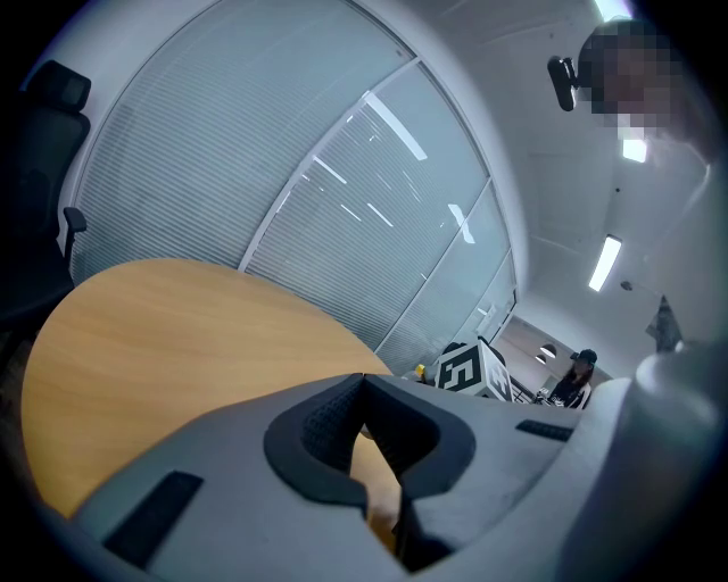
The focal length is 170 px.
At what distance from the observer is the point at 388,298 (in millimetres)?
1194

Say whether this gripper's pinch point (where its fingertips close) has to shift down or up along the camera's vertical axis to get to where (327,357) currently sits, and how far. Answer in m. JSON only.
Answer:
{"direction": "down", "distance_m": 0.164}

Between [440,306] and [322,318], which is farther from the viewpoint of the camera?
[440,306]

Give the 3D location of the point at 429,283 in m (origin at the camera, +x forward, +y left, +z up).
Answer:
(1.313, -0.527, 0.066)

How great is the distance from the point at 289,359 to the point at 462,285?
5.413 feet

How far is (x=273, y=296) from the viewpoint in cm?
69.0

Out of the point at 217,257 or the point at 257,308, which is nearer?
the point at 257,308

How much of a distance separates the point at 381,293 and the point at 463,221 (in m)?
0.905

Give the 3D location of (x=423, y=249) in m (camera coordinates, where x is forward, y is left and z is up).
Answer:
(1.150, -0.426, 0.298)

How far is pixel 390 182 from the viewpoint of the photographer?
0.856m

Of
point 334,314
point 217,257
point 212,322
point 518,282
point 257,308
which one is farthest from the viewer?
point 518,282

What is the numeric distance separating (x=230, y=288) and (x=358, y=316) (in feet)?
2.580

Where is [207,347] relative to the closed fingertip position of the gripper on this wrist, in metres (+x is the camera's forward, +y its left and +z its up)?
(0.166, 0.331, -0.062)

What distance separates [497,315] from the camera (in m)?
2.481

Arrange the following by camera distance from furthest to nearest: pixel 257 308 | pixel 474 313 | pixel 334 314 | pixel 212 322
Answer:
pixel 474 313
pixel 334 314
pixel 257 308
pixel 212 322

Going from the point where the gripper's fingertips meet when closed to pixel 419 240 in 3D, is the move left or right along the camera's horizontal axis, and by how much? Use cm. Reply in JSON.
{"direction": "right", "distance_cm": 36.9}

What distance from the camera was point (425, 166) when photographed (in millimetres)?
894

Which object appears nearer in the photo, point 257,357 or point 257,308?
point 257,357

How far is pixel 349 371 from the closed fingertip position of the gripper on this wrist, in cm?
48.3

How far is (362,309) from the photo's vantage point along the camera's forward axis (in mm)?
1130

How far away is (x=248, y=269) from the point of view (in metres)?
0.732

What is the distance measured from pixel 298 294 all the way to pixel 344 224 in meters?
0.448

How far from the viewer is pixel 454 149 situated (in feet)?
3.003

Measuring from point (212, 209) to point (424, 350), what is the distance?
2012 millimetres

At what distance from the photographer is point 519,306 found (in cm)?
284.8

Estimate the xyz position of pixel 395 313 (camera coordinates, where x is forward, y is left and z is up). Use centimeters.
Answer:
(128.2, -24.4, -16.2)

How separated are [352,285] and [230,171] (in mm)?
843
